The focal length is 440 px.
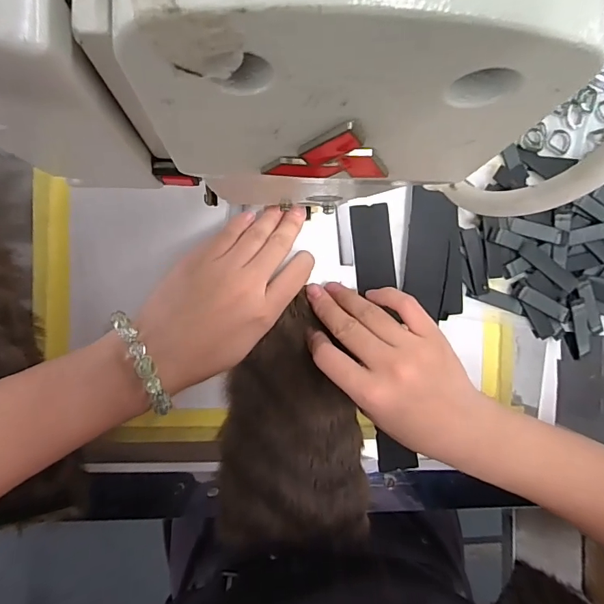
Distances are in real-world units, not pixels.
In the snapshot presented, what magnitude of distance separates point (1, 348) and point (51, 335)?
0.036 meters

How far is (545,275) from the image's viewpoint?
346mm

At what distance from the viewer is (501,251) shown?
341 millimetres

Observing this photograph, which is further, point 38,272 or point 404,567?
point 404,567

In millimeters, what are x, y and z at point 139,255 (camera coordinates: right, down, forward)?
(-119, -34, 312)

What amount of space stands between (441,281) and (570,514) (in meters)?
0.172

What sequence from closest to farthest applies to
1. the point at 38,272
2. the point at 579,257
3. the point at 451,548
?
the point at 38,272 < the point at 579,257 < the point at 451,548

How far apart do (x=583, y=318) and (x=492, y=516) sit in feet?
1.595

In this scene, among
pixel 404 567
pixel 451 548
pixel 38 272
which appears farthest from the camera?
pixel 451 548

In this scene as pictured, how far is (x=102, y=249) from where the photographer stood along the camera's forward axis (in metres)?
0.309

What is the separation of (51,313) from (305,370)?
0.606 ft

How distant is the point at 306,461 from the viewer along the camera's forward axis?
0.307 metres

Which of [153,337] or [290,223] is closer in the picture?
[153,337]

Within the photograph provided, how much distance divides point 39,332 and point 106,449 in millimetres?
96

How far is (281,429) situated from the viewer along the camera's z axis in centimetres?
30.6

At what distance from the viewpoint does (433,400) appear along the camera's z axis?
0.900 ft

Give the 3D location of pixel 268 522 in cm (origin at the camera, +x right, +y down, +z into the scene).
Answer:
(-2.5, 15.7, 31.8)

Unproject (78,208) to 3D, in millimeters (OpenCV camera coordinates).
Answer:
(-161, -68, 303)

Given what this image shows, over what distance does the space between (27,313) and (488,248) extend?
1.120 ft

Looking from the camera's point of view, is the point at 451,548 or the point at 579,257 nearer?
the point at 579,257

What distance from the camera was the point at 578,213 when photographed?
13.54 inches

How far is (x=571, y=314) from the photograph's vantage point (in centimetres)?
35.0

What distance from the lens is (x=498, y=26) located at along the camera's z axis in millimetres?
72
